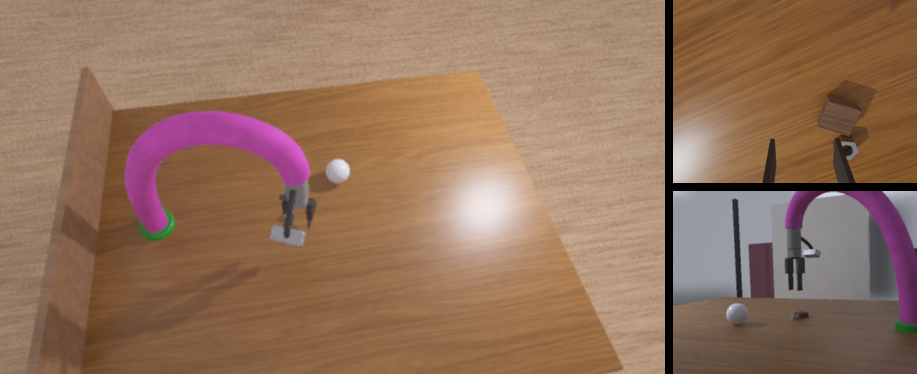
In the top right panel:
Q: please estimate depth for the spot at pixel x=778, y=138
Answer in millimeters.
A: Around 249 millimeters
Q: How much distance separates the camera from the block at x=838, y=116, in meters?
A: Around 0.217 meters
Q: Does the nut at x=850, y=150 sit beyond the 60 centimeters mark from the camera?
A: No
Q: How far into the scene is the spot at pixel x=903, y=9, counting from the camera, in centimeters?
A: Around 19.4 centimeters
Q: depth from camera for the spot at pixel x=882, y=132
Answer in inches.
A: Around 9.6 inches
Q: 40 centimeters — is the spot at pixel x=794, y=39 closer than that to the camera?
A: Yes
